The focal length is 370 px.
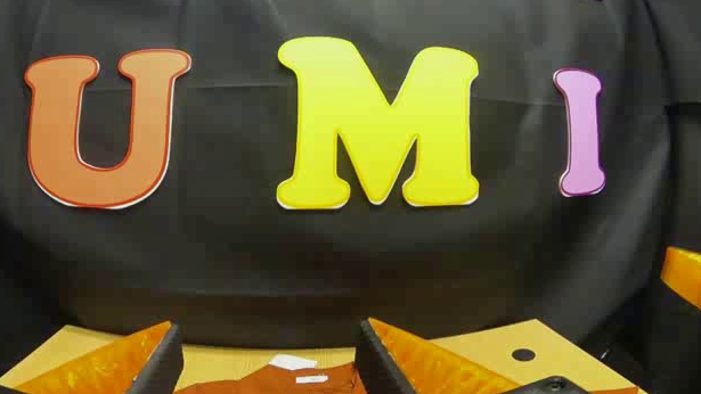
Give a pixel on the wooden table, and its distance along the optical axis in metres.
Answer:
(559, 349), 0.649 metres

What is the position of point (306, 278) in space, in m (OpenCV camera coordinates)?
(-0.068, 0.149, 0.570)

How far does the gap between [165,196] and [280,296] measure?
0.855 feet

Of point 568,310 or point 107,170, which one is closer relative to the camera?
point 107,170

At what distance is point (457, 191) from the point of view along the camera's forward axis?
22.86 inches

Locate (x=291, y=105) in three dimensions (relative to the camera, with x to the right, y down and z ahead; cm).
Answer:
(-8.3, -15.1, 50.7)

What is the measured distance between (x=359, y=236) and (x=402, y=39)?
0.36 meters

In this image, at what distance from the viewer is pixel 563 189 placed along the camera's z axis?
0.64 meters

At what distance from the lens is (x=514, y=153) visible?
0.60 metres

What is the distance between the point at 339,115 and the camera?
52.0 cm

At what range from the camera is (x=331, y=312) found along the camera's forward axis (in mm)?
608

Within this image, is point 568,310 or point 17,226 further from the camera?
point 568,310

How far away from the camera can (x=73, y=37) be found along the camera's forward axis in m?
0.42

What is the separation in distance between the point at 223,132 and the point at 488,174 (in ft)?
1.43

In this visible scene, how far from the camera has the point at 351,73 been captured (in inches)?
20.37

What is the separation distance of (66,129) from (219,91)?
0.869ft

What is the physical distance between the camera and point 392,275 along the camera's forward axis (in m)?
0.60
